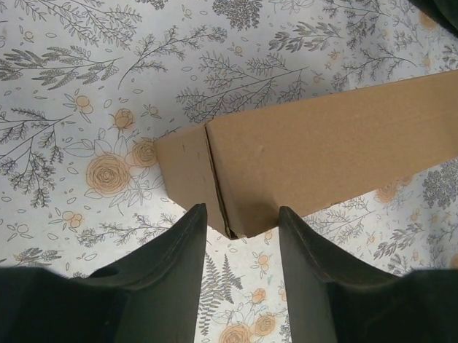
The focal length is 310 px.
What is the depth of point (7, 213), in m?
0.27
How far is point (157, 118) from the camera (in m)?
0.32
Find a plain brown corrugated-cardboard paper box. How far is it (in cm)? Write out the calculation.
Pixel: (304, 154)
Opposite edges: (326, 95), (359, 195)
Apparent span = sqrt((359 - 326)**2 + (195 - 95)**2) = 105 px
Actual span ~ 5.9 cm
Depth = focal length * actual span / apparent span = 310 * 5.9 / 105 = 17.4 cm
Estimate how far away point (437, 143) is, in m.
0.21
